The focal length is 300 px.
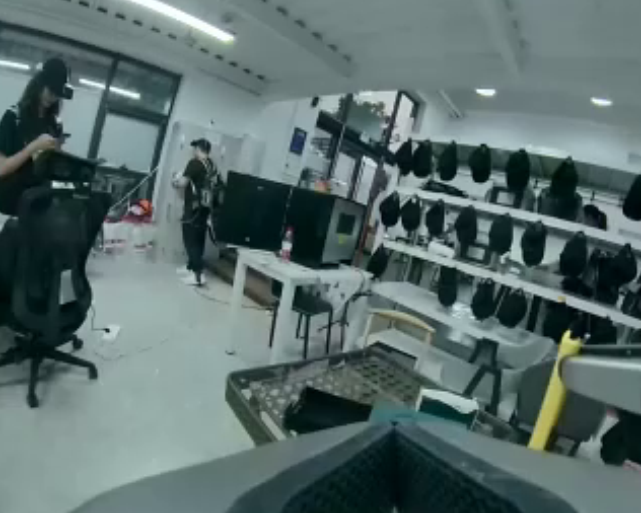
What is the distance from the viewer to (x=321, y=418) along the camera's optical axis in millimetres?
702

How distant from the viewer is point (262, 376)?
0.850 metres

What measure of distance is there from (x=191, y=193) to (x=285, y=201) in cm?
206.1

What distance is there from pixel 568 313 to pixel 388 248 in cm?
131.6

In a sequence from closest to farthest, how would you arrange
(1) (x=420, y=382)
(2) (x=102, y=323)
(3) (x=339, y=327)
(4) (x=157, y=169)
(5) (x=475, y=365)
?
(1) (x=420, y=382)
(5) (x=475, y=365)
(2) (x=102, y=323)
(3) (x=339, y=327)
(4) (x=157, y=169)

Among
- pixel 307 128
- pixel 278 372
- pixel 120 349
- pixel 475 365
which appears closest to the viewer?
pixel 278 372

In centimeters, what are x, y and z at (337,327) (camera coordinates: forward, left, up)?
(282.9, -15.2, -66.7)

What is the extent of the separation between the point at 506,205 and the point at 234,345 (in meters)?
2.132

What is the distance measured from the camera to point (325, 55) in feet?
9.882

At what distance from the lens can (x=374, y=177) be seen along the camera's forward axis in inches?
276.20

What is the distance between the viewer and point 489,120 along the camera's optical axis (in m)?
6.431

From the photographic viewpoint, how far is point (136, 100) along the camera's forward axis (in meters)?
3.705

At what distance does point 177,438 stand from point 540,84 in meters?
3.492

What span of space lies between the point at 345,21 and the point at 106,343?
319.6cm

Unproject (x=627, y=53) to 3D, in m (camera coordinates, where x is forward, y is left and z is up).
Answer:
(1.302, -2.114, 1.562)

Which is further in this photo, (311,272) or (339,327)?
(339,327)

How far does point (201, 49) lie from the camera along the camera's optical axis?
3723mm

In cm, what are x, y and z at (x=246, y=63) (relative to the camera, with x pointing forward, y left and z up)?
(395.2, 110.1, 265.5)

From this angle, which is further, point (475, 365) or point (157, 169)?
point (157, 169)

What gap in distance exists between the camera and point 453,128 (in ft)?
23.721

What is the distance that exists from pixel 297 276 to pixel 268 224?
0.482m

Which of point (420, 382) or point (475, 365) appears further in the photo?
point (475, 365)

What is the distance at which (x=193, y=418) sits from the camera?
4.731 feet
